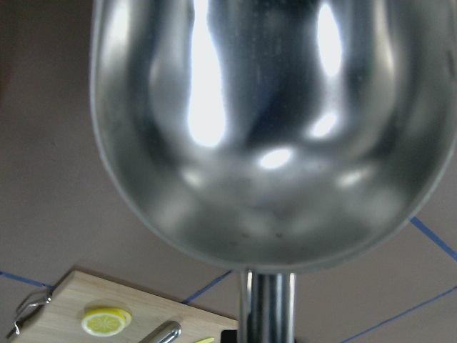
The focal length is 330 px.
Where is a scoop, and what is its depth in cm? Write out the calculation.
Position in the image: (275, 135)
Endpoints: (108, 171), (443, 171)
Apparent size = 443 - 108 = 335 px
Real size ≈ 11.8 cm
Distance = focal length · real size / apparent size = 330 · 11.8 / 335 = 11.6 cm
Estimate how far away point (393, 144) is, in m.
0.119
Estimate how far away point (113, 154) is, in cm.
11.8
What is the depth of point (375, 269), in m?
0.532
